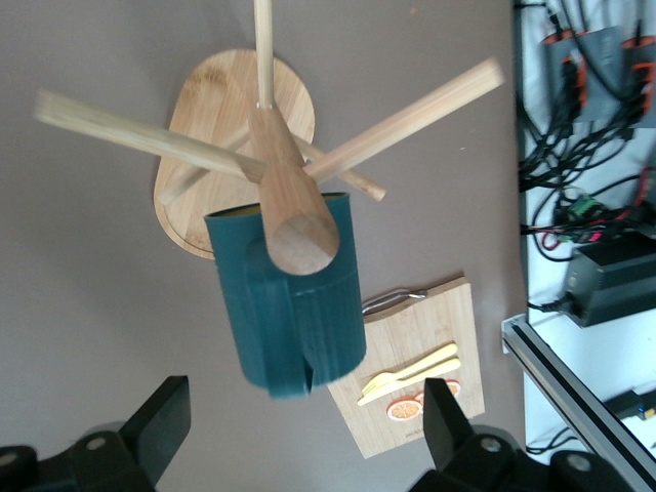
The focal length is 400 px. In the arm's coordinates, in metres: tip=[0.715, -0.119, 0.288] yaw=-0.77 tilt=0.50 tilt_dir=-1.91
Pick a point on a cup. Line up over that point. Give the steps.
Cup: at (297, 325)
Spot straight below the gripper: (300, 372)
Offset right in the image ≈ 0.002 m
Offset up in the image ≈ 0.020 m
Image right, in the arm's axes = (cos(yaw), sin(yaw)) = (cos(-0.77), sin(-0.77)) = (0.718, -0.696)
Image up, in the arm's axes = (-sin(yaw), cos(yaw)) = (0.696, 0.718)
Move = offset right × image right + offset up × image up = 0.002 × (0.718, -0.696) + 0.020 × (0.696, 0.718) = (0.015, 0.013) m
Goal = tip + move = (0.715, -0.119) + (0.015, 0.013) = (0.730, -0.106) m
Length of the move = √(0.015² + 0.013²) = 0.01985 m
Lined up already (within 0.02 m)? 0.01985 < 0.02, so yes
